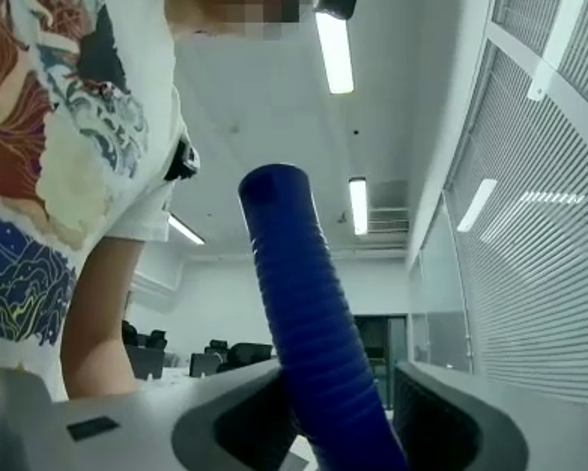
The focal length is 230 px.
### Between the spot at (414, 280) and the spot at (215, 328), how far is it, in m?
around 4.306 meters

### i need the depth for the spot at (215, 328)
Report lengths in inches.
around 194.3 inches

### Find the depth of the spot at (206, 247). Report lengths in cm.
around 565.7 centimeters

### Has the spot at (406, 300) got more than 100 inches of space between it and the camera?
yes

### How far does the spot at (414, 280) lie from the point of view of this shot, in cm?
around 314.4 centimeters

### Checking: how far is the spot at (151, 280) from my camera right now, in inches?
around 202.1 inches

